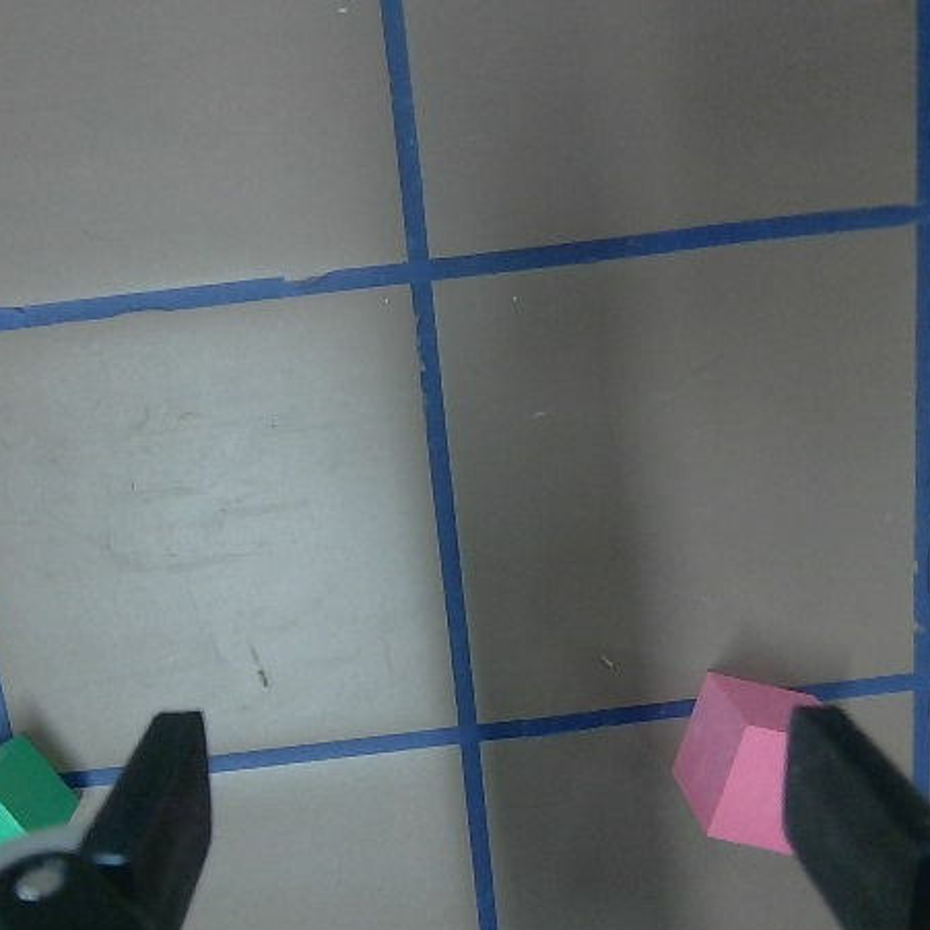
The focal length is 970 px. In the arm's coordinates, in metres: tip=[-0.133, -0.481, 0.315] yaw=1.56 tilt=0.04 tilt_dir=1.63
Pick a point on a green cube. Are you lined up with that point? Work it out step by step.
Green cube: at (9, 794)
Where the gripper would land: (438, 440)
Error right in the picture ≈ -0.210 m
Error up in the picture ≈ -0.160 m
Picture right, in the arm's axes = (cos(yaw), sin(yaw)) = (cos(1.56), sin(1.56)) = (0.011, 1.000)
Picture up, in the arm's axes = (-sin(yaw), cos(yaw)) = (-1.000, 0.011)
Move = error right * picture right + error up * picture up = -0.210 * (0.011, 1.000) + (-0.160) * (-1.000, 0.011) = (0.158, -0.212) m
New position = tip + move = (-0.133, -0.481) + (0.158, -0.212) = (0.025, -0.693) m
Length of the move = sqrt(0.158^2 + (-0.212)^2) = 0.264 m
Lined up (within 0.02 m)? 0.264 >= 0.02, so no
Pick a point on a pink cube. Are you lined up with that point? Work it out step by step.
Pink cube: at (728, 768)
Where the gripper would land: (438, 440)
Error right in the picture ≈ 0.130 m
Error up in the picture ≈ -0.150 m
Picture right, in the arm's axes = (cos(yaw), sin(yaw)) = (cos(1.56), sin(1.56)) = (0.011, 1.000)
Picture up, in the arm's axes = (-sin(yaw), cos(yaw)) = (-1.000, 0.011)
Move = error right * picture right + error up * picture up = 0.130 * (0.011, 1.000) + (-0.150) * (-1.000, 0.011) = (0.151, 0.128) m
New position = tip + move = (-0.133, -0.481) + (0.151, 0.128) = (0.018, -0.353) m
Length of the move = sqrt(0.151^2 + 0.128^2) = 0.198 m
Lined up (within 0.02 m)? 0.198 >= 0.02, so no
